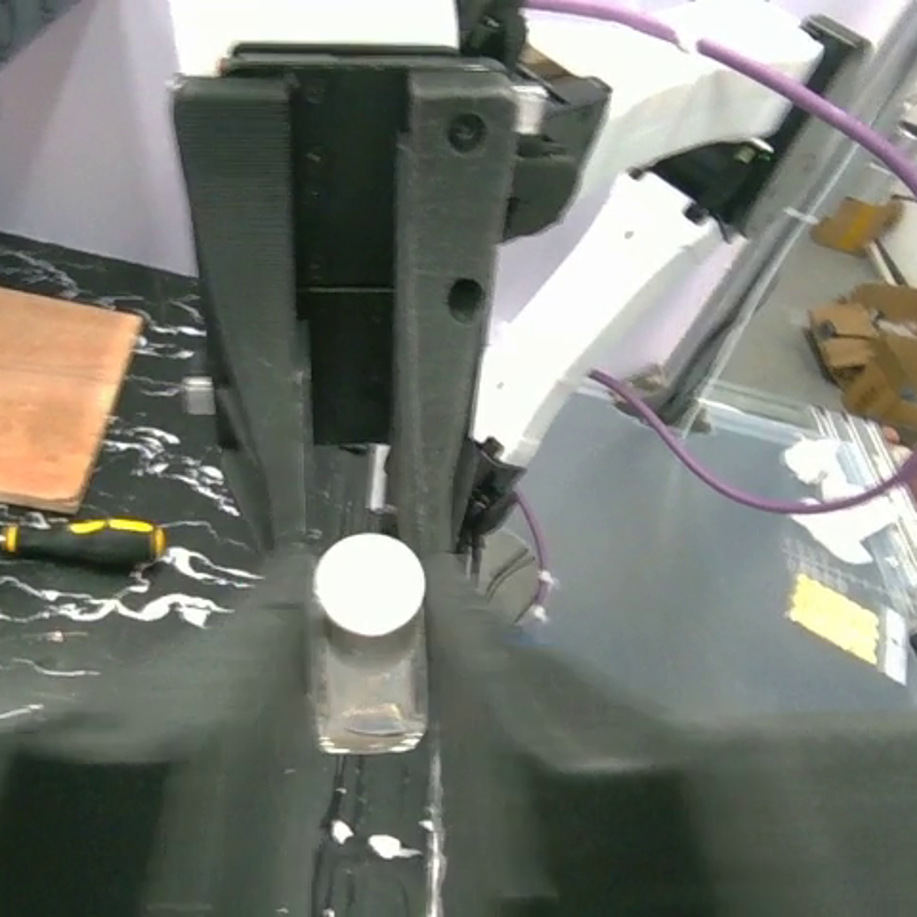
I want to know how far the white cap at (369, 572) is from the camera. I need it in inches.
4.8in
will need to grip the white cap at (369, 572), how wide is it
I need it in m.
0.016m
